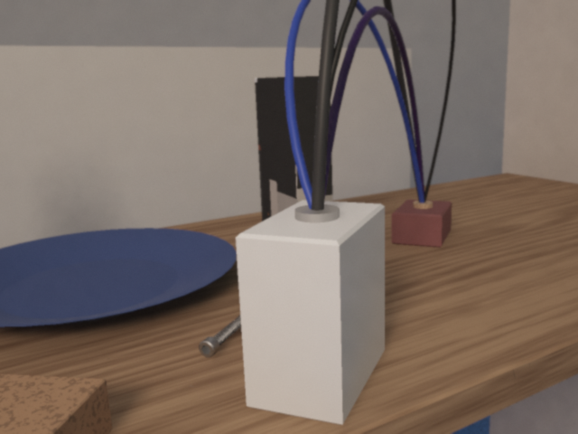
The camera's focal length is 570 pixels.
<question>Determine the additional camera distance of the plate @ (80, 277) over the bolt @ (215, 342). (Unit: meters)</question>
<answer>0.168</answer>
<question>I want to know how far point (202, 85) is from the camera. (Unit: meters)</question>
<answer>1.062</answer>
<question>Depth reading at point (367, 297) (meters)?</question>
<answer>0.339</answer>
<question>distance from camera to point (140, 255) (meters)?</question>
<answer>0.619</answer>
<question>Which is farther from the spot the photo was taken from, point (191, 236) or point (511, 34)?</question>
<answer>point (511, 34)</answer>
